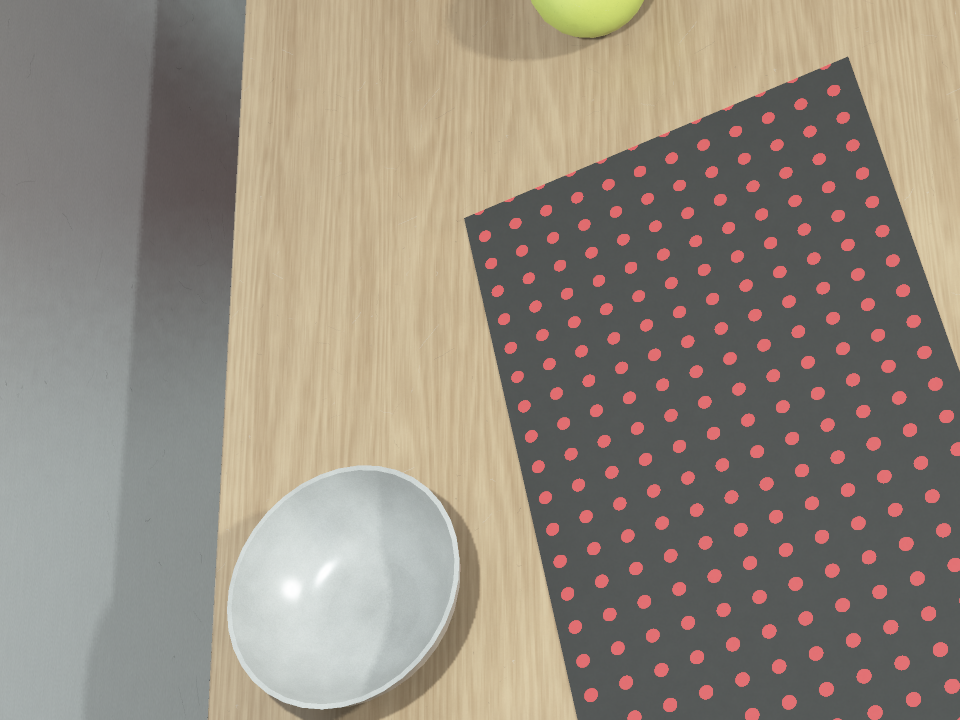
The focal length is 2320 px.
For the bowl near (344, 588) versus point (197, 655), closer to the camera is the bowl near (344, 588).
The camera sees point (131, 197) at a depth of 6 ft.
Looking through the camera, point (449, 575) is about 4 ft away.
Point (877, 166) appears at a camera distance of 4 ft.
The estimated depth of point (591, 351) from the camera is 5 ft.
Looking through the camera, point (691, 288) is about 5 ft away.
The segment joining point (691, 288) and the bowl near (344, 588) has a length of 1 ft.
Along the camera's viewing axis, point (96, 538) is 5 ft out.
